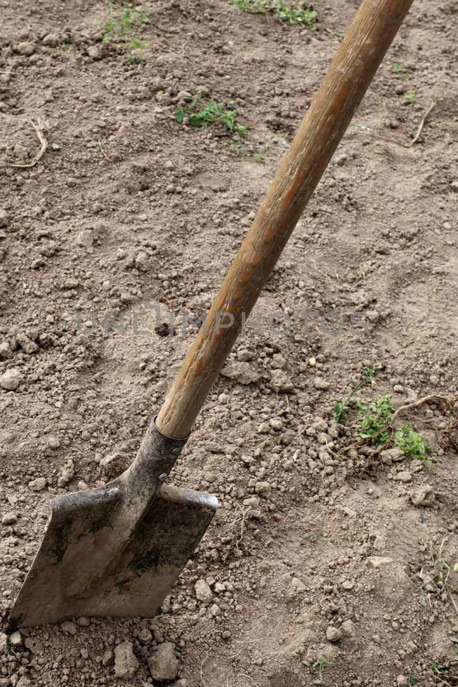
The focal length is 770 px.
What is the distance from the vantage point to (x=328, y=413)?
8.80 feet

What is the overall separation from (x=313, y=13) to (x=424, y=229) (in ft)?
5.21

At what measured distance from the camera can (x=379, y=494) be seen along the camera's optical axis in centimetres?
250

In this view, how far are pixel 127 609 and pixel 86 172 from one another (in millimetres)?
1757

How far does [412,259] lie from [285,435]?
106cm

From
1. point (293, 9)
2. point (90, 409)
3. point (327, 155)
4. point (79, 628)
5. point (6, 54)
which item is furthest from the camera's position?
point (293, 9)

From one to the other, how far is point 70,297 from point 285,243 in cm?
127

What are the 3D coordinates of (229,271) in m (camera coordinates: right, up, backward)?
(0.00, 0.16, -1.73)

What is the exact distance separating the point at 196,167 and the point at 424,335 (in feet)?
3.88

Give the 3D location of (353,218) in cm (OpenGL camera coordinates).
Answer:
(53, 54, -330)

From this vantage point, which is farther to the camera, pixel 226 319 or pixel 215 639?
pixel 215 639

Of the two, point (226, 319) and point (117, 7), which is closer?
point (226, 319)

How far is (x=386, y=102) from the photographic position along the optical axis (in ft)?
12.7

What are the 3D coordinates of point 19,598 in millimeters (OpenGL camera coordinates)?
(-516, -627, -1922)

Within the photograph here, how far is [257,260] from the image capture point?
1.69m

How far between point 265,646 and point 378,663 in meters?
0.32

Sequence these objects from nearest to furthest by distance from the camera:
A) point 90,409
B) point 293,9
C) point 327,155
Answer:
point 327,155 < point 90,409 < point 293,9

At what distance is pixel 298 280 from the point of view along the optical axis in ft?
9.87

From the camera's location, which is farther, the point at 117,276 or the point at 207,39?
the point at 207,39

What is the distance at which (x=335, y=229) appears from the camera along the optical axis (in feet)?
10.6

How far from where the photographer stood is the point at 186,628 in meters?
2.14

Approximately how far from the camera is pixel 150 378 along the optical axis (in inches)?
102

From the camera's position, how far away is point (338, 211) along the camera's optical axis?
10.9 feet
